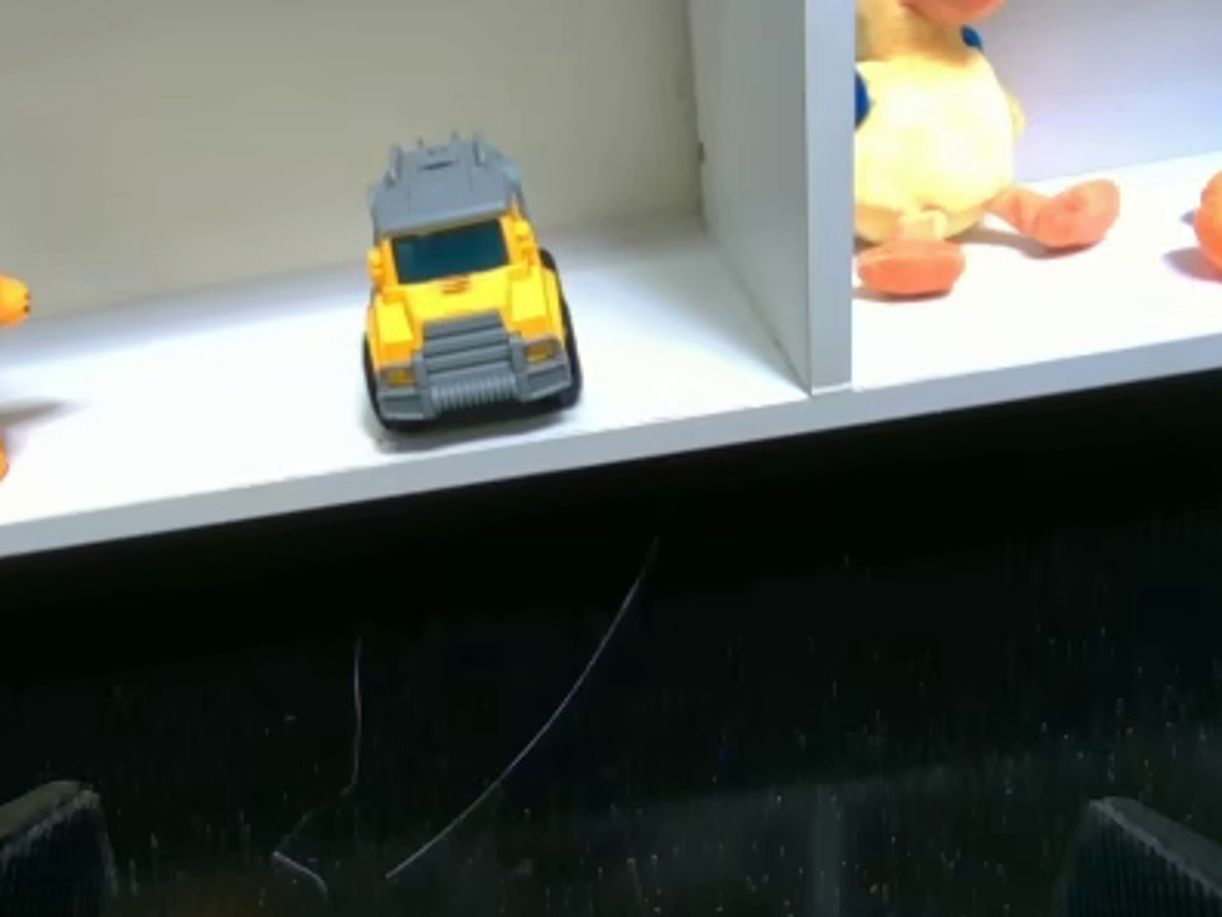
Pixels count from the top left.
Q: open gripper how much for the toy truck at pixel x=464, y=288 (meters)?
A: 0.056
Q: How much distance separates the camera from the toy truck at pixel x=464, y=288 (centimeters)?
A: 28.6
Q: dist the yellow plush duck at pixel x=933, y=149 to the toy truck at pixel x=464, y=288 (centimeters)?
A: 16.5
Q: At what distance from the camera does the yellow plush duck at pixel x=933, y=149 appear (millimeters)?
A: 325
